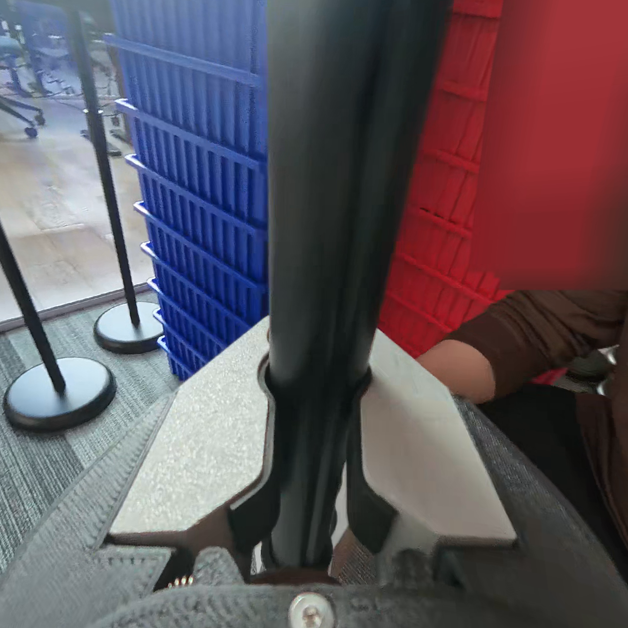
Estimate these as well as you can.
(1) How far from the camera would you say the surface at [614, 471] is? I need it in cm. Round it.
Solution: 37 centimeters
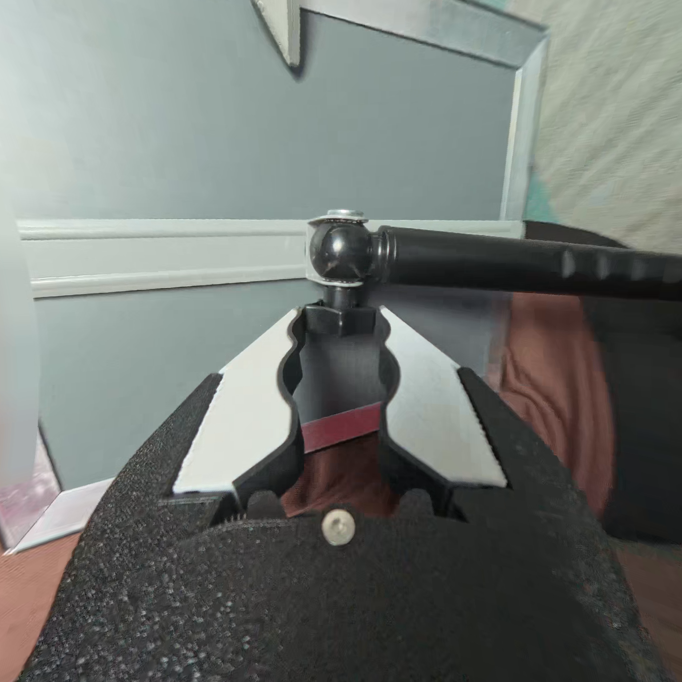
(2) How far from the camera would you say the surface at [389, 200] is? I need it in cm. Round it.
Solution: 16 centimeters
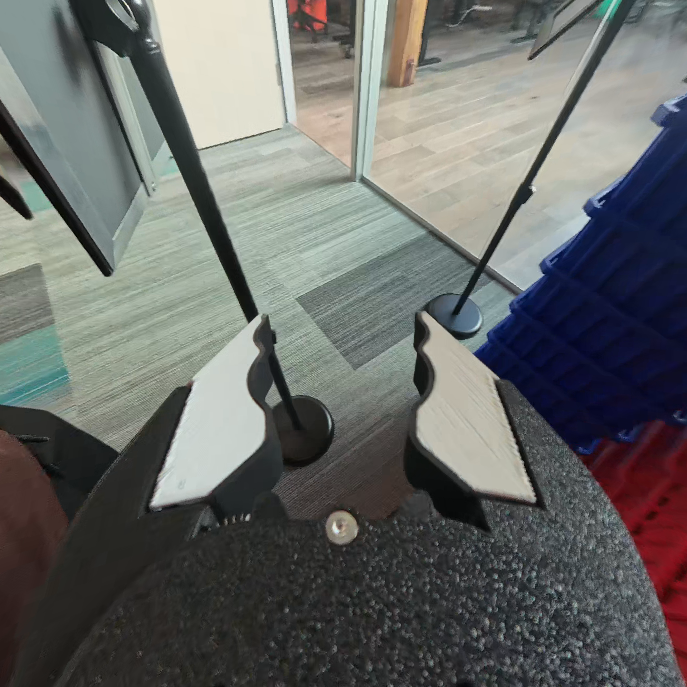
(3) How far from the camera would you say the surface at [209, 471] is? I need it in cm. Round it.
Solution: 6 centimeters
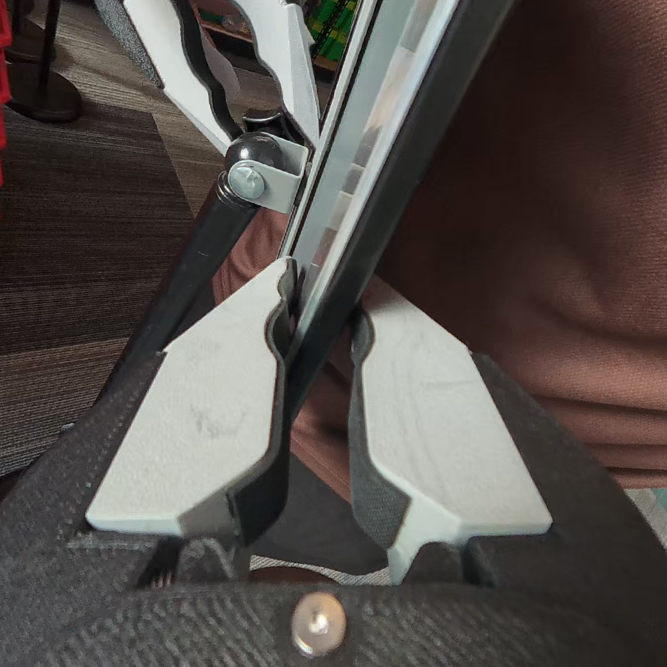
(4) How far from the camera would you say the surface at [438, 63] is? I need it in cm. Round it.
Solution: 7 centimeters
